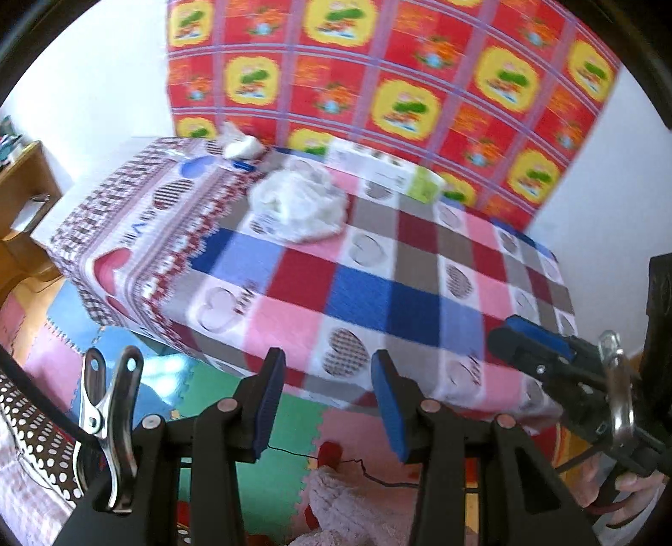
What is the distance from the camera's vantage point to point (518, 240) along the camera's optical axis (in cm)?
47.4

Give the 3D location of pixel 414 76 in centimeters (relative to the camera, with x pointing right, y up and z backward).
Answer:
(13.4, 33.3, -33.5)

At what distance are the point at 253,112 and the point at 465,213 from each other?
47.9cm

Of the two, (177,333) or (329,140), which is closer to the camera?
(177,333)

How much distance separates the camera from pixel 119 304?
30.2cm

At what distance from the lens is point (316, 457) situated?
77.9 centimetres

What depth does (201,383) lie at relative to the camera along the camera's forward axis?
86.0 centimetres

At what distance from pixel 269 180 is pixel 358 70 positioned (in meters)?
0.253

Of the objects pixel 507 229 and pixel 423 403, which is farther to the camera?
pixel 507 229

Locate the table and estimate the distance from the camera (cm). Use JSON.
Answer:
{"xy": [422, 270], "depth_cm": 36.3}

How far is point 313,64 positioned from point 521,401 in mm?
624

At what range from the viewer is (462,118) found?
36.8cm

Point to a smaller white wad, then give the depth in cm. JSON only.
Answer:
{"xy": [241, 146], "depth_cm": 43.9}

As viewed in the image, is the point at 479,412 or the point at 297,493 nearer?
the point at 479,412

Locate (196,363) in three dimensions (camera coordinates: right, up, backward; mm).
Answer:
(-562, -359, -899)

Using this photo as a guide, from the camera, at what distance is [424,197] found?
1.507 ft

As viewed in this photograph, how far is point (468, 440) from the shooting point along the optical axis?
0.194 feet

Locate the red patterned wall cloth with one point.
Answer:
[422, 61]

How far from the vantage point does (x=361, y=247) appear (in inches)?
14.52

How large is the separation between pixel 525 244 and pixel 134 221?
76.7 cm
